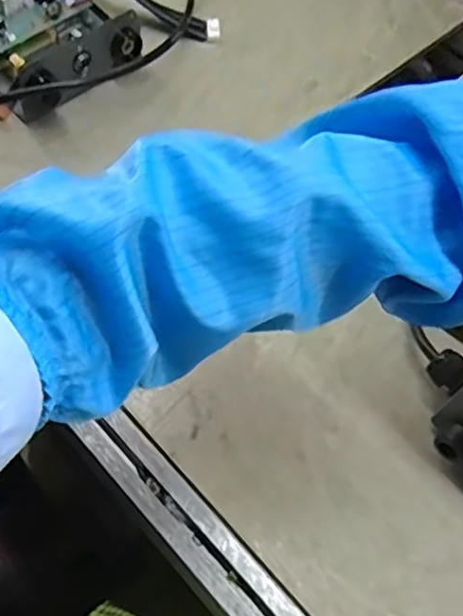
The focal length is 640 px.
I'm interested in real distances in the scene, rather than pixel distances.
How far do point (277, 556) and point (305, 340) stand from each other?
0.179 meters

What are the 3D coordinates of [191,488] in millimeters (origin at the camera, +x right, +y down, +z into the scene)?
(-30, 135, 468)

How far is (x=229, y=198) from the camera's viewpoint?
260mm

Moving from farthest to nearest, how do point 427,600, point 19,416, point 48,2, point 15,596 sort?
point 15,596 → point 48,2 → point 427,600 → point 19,416

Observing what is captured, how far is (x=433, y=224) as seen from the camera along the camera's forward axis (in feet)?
0.964

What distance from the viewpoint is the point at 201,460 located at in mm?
482

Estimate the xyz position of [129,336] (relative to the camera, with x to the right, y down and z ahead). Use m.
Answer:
(-0.041, 0.012, 0.257)

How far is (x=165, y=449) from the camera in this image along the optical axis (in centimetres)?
48.5

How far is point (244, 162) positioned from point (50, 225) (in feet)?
0.287

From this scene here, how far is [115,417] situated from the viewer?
0.490 meters

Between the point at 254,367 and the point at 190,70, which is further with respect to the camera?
the point at 190,70

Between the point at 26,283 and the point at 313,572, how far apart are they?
0.311 meters

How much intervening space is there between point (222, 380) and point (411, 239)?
25.5cm

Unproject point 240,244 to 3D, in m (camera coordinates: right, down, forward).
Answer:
(0.003, -0.025, 0.266)

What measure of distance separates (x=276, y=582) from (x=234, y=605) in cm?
3.4

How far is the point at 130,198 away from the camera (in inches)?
9.31

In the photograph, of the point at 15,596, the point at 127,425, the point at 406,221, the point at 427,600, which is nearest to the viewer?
the point at 406,221

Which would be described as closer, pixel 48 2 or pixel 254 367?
pixel 254 367

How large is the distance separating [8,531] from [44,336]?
0.691 meters

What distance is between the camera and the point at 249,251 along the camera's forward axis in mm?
266

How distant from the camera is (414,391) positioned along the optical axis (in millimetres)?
523

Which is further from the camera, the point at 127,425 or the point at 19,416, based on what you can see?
the point at 127,425

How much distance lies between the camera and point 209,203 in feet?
0.853
